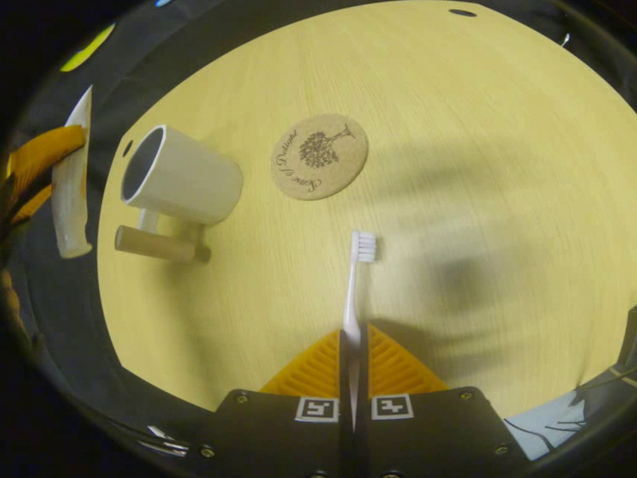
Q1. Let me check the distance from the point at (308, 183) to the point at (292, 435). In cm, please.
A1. 18.5 centimeters

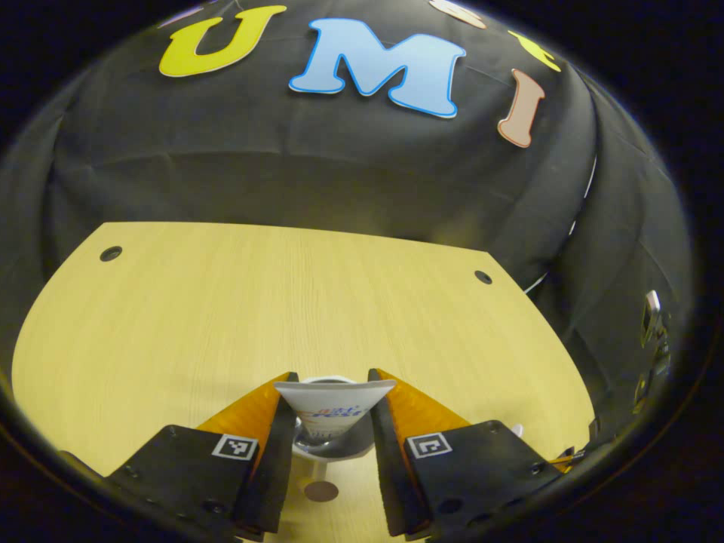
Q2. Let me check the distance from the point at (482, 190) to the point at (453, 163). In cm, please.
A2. 13.9 centimeters

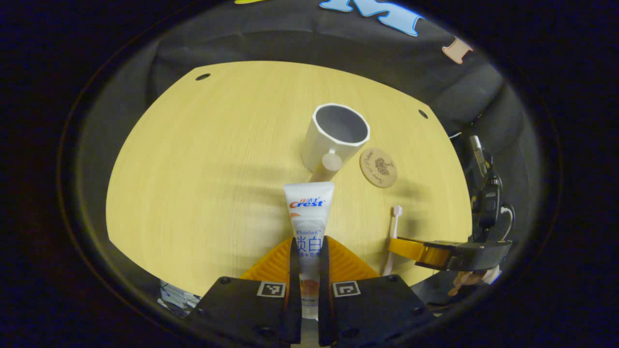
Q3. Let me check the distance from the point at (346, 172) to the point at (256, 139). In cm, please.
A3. 17.8 centimeters

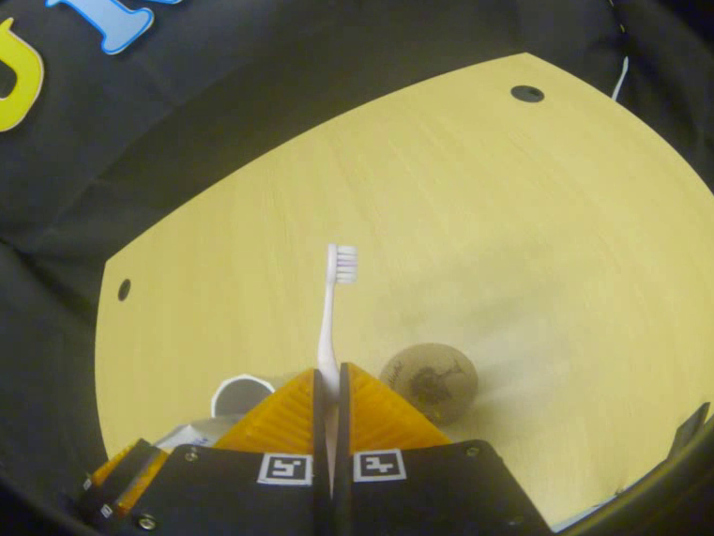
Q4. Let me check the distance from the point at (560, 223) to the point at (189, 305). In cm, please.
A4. 53.8 centimeters

